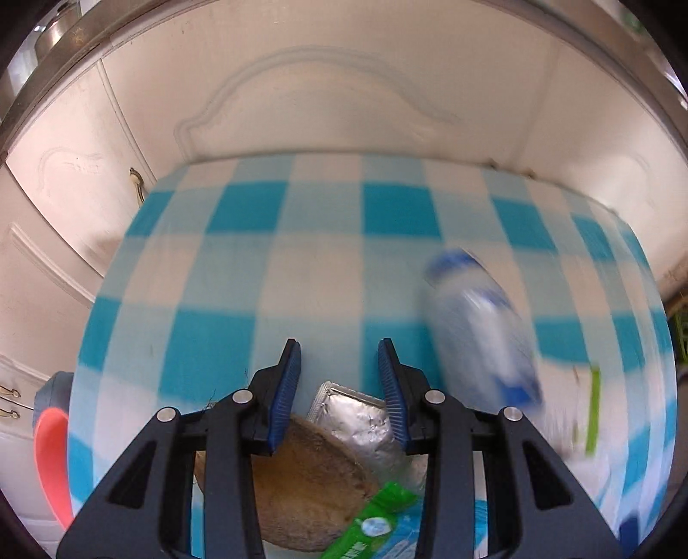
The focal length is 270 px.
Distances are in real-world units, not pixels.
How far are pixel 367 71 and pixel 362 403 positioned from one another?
0.739 ft

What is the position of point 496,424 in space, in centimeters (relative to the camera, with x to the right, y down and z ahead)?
(4.9, 4.5, 6.3)

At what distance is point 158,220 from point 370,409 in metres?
0.216

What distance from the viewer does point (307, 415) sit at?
0.372 ft

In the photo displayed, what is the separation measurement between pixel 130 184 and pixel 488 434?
0.417 m

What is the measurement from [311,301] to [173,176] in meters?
0.208

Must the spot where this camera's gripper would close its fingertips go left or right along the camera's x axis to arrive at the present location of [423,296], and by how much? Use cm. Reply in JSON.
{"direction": "right", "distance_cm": 4.8}

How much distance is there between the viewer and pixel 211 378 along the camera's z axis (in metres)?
0.122

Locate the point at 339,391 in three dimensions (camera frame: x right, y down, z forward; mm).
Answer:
(0, 52, 118)

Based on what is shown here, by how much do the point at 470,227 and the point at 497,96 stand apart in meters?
0.128

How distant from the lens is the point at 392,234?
0.169m

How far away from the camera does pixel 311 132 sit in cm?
21.2

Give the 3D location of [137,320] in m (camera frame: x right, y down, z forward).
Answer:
(-0.135, 0.026, 0.137)

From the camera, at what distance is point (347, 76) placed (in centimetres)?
16.3

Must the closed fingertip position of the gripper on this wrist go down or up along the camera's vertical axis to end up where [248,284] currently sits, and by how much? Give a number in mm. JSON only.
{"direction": "up", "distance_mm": 33}

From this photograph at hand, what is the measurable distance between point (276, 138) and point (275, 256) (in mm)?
133

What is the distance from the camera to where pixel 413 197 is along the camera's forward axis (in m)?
0.188

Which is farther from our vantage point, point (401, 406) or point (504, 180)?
point (504, 180)

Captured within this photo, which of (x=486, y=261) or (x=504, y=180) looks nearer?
(x=486, y=261)

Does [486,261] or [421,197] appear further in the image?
[421,197]

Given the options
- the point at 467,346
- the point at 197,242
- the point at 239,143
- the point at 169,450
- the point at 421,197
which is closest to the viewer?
the point at 169,450

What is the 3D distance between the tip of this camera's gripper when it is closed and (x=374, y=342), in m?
0.019

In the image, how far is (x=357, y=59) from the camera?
149mm

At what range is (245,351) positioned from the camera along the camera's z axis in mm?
130

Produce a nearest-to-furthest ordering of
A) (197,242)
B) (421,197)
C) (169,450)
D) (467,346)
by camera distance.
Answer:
(169,450) < (467,346) < (197,242) < (421,197)

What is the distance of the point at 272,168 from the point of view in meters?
0.208

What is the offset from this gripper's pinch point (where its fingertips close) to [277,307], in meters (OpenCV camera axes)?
(-0.035, -0.020, 0.013)
